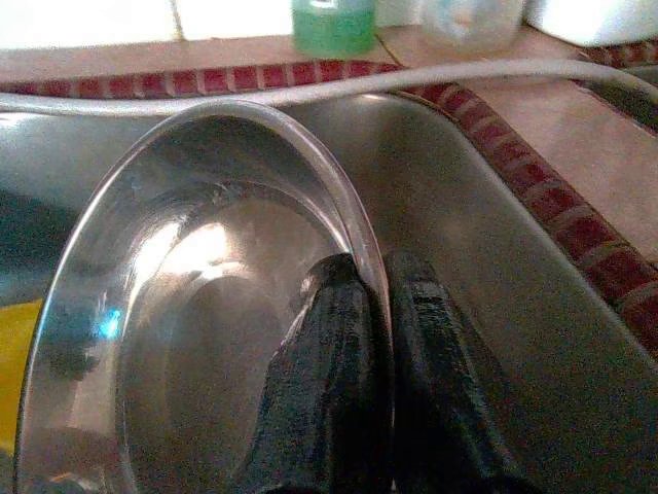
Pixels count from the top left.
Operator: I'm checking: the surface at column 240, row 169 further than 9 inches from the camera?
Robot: No
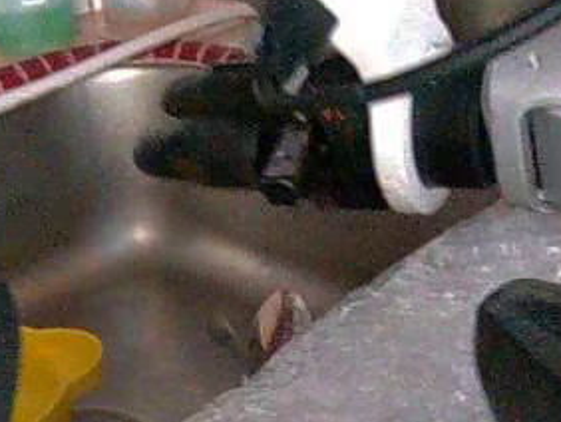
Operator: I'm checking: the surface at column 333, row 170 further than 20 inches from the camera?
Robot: No
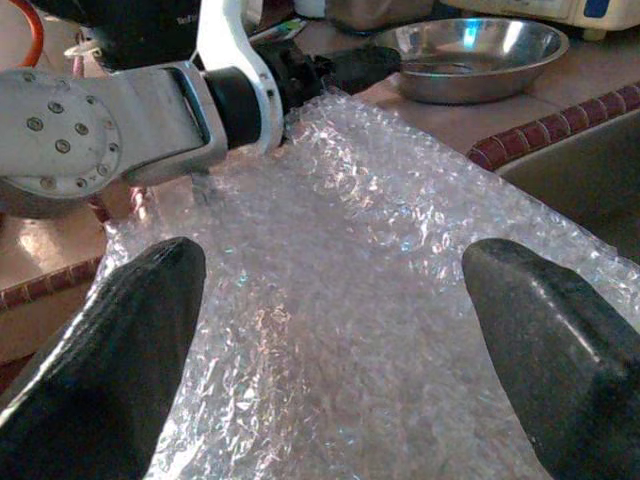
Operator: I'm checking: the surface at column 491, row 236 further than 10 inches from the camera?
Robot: No
